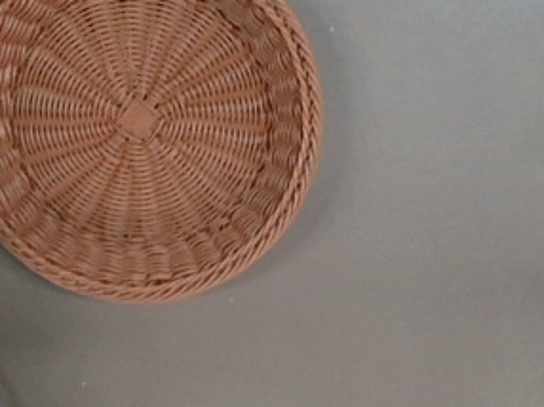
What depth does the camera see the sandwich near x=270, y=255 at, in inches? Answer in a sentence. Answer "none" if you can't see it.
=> none
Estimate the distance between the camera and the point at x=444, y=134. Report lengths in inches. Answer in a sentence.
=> It's 25.5 inches away.
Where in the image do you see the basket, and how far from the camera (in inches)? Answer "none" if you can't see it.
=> x=137, y=115, 23.9 inches
